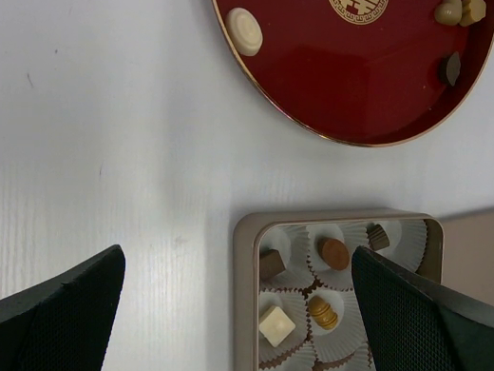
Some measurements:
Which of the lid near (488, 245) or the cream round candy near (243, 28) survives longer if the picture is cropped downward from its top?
The lid
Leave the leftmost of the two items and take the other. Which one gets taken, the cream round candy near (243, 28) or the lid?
The lid
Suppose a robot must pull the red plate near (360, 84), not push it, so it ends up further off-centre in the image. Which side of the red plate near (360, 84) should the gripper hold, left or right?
Right
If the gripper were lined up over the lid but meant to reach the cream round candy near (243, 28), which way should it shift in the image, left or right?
Left
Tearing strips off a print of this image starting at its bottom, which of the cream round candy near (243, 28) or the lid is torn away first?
The lid
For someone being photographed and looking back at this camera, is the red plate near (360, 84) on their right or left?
Left
